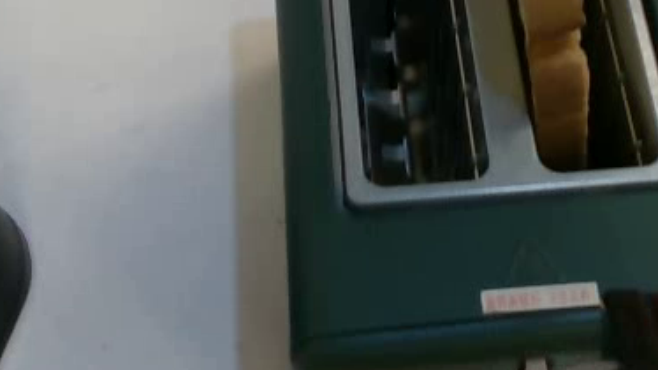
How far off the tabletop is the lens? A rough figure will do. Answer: approx. 16 inches
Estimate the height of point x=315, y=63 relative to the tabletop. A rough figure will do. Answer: approx. 6 inches
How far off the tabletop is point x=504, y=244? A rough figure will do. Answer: approx. 6 inches
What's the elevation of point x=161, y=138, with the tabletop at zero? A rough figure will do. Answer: approx. 0 inches
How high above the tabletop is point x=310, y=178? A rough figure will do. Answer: approx. 6 inches
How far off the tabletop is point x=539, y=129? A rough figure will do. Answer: approx. 6 inches
